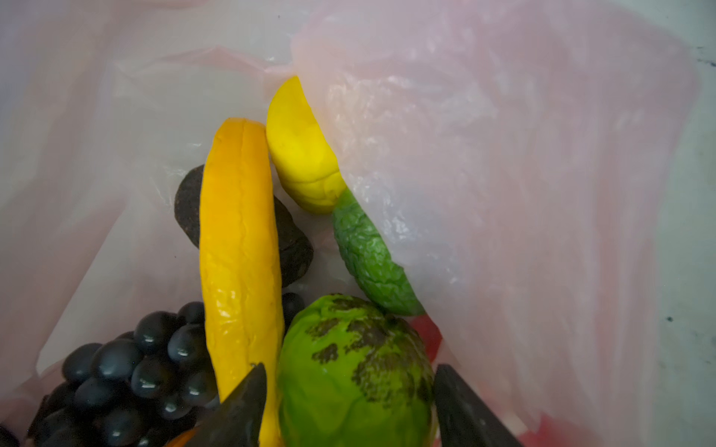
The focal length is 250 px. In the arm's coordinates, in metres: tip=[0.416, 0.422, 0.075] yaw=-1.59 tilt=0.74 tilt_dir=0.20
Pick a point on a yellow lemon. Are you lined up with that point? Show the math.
Yellow lemon: pixel (302, 154)
Going straight down, the gripper lands at: (347, 380)
Gap right in the image: about -0.024 m
Gap up in the image: about 0.095 m
Image right, in the arm's axes = (cos(yaw), sin(yaw)) = (cos(-1.59), sin(-1.59)) = (-0.019, -1.000)
Image up, in the arm's axes = (-sin(yaw), cos(yaw)) = (1.000, -0.019)
Move = gap right * image right + gap up * image up = -0.024 * (-0.019, -1.000) + 0.095 * (1.000, -0.019) = (0.095, 0.022) m
Target = tip + move = (0.416, 0.422) + (0.095, 0.022) = (0.511, 0.444) m
Length of the move = sqrt(0.095^2 + 0.022^2) = 0.098 m
Lined up (within 0.02 m)? 0.098 >= 0.02, so no
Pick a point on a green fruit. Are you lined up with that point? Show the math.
Green fruit: pixel (379, 275)
Going straight down, the gripper lands at: (347, 380)
Gap right in the image: about 0.012 m
Gap up in the image: about 0.037 m
Image right, in the arm's axes = (cos(yaw), sin(yaw)) = (cos(-1.59), sin(-1.59)) = (-0.019, -1.000)
Image up, in the arm's axes = (-sin(yaw), cos(yaw)) = (1.000, -0.019)
Move = gap right * image right + gap up * image up = 0.012 * (-0.019, -1.000) + 0.037 * (1.000, -0.019) = (0.037, -0.013) m
Target = tip + move = (0.416, 0.422) + (0.037, -0.013) = (0.453, 0.409) m
Length of the move = sqrt(0.037^2 + (-0.013)^2) = 0.039 m
Lined up (within 0.02 m)? 0.039 >= 0.02, so no
